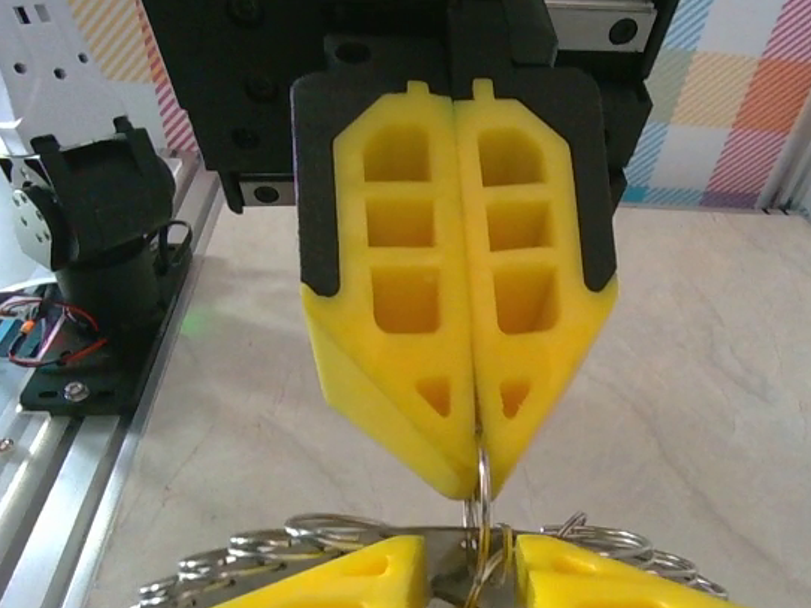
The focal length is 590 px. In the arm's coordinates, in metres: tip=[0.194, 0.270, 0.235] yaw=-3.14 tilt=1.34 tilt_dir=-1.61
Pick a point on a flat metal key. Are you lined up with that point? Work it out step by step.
Flat metal key: pixel (469, 581)
Spot straight below the gripper: (463, 593)
Offset right in the picture ≈ 0.001 m
Offset up in the picture ≈ 0.002 m
Picture right, in the arm's axes = (cos(yaw), sin(yaw)) = (cos(-3.14), sin(-3.14)) = (-1.000, -0.002)
Picture up, in the arm's axes = (-sin(yaw), cos(yaw)) = (0.002, -1.000)
Move = offset right · picture right + offset up · picture up = 0.001 · (-1.000, -0.002) + 0.002 · (0.002, -1.000) = (-0.001, -0.002) m
Target = tip + move = (0.194, 0.270) + (-0.001, -0.002) = (0.193, 0.268) m
Length of the move = √((-0.001)² + (-0.002)²) = 0.002 m
Lined up (within 0.02 m)? 0.002 < 0.02, so yes
